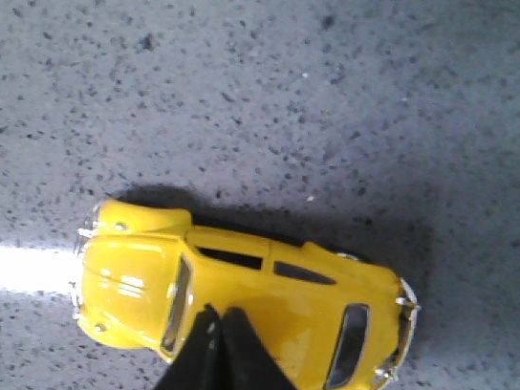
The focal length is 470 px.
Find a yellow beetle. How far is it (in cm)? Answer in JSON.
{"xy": [331, 314], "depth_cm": 13.0}
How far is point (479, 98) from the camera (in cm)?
15.4
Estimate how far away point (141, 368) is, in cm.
17.5
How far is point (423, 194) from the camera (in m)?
0.158
